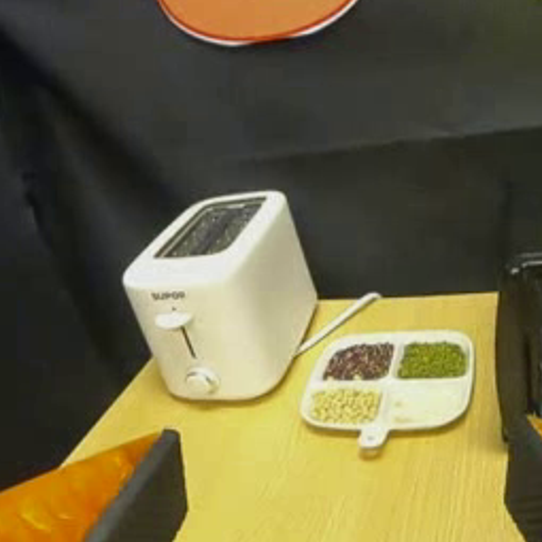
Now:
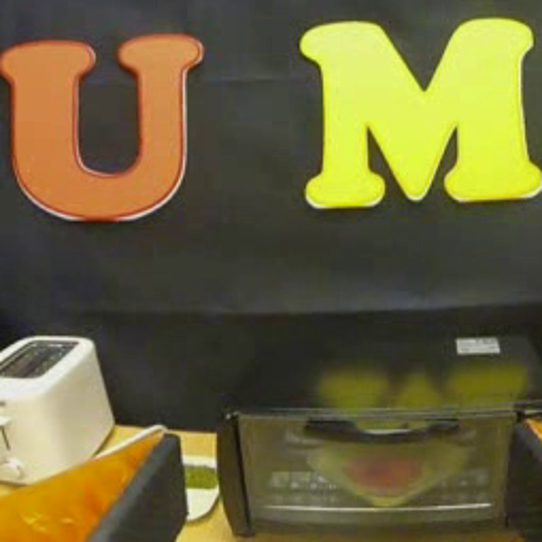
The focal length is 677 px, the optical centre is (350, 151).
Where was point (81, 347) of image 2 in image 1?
[270, 203]
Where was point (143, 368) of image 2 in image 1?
[348, 221]
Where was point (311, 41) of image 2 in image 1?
out of view
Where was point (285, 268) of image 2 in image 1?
[509, 74]
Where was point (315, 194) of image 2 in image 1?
out of view
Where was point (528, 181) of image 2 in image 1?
out of view
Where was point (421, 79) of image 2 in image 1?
out of view
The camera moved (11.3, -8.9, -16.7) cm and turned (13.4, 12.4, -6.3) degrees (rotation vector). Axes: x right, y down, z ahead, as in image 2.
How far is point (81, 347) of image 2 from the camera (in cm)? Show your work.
In image 1: (270, 203)
Lens distortion: too large to triangulate
Estimated depth ≈ 79.2 cm
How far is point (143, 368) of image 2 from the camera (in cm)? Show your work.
In image 1: (348, 221)
Lens distortion: too large to triangulate
Estimated depth ≈ 89.5 cm
